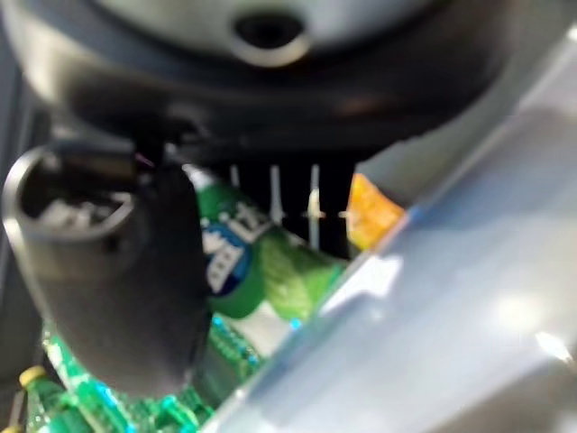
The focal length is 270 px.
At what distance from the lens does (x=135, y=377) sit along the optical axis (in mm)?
72

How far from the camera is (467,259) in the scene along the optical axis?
0.286 feet

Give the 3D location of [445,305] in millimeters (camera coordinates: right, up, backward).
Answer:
(53, -27, -91)

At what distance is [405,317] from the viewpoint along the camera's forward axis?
0.297 feet

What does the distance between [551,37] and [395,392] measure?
0.908ft

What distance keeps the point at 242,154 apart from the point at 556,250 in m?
0.104

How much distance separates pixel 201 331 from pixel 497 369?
11.2 centimetres

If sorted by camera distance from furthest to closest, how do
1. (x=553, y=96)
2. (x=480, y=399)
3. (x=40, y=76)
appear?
1. (x=480, y=399)
2. (x=553, y=96)
3. (x=40, y=76)

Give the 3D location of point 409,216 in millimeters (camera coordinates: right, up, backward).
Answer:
(40, 3, -89)

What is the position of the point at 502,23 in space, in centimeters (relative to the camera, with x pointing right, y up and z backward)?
(3.8, 3.6, -4.7)

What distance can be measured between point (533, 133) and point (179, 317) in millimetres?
113

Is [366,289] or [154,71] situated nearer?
[154,71]

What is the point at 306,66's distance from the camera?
0.048m

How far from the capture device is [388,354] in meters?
0.094

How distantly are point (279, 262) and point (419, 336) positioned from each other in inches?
2.20

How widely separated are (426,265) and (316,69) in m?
0.068

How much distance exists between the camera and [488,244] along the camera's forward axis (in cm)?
8.6

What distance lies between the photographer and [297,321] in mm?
83

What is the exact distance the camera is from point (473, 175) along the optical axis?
82 mm

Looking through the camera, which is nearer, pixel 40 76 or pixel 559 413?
pixel 40 76

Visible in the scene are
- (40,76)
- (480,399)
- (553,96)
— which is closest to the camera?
(40,76)

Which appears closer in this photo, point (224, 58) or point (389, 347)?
point (224, 58)

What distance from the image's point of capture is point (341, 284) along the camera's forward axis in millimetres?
85
